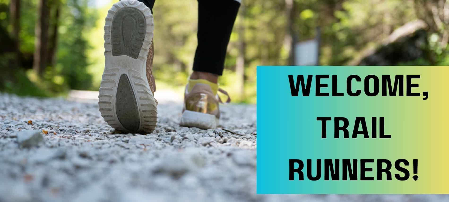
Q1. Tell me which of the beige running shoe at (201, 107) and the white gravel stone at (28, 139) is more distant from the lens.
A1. the beige running shoe

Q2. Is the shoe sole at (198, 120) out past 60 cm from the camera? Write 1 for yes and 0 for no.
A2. 1

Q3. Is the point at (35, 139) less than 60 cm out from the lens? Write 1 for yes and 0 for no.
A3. 0

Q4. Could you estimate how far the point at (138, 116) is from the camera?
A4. 90.2 cm

